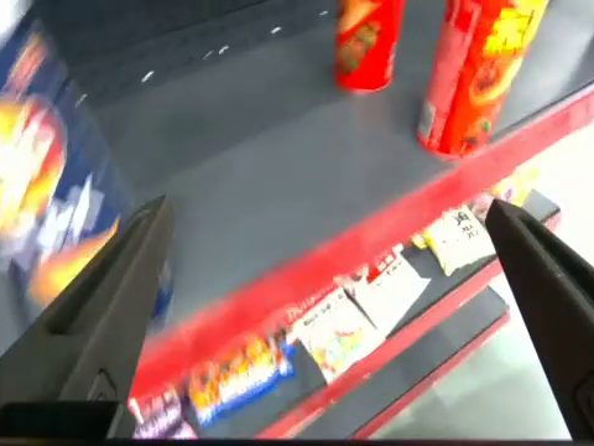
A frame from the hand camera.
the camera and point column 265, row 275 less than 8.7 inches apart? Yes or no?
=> No
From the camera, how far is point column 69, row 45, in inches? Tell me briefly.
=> 16.5 inches from the camera.
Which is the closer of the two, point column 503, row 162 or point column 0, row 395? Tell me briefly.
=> That would be point column 0, row 395.
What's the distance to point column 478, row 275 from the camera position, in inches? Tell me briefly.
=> Close to 30.3 inches.
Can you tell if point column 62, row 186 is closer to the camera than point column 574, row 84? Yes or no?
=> Yes
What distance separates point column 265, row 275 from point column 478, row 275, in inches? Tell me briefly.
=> Just about 23.8 inches.
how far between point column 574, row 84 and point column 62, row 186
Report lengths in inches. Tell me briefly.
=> Approximately 19.4 inches.
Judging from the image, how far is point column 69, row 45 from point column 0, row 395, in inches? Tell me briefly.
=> They're about 17.7 inches apart.
